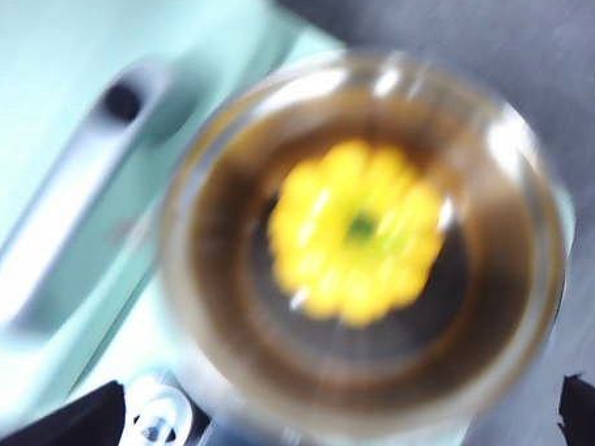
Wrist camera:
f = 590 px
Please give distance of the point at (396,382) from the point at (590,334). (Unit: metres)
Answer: Just about 0.173 m.
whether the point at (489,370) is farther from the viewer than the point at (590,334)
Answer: no
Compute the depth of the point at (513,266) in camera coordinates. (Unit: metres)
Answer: 0.231 m or so.
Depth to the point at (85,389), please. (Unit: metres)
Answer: Depth: 0.308 m.
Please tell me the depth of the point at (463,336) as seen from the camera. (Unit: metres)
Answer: Roughly 0.236 m from the viewpoint.
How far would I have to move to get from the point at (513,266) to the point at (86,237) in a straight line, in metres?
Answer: Roughly 0.183 m.
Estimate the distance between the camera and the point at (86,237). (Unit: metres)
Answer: The point at (86,237) sits about 0.268 m away.
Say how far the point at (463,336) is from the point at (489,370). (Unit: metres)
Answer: Estimated: 0.023 m.
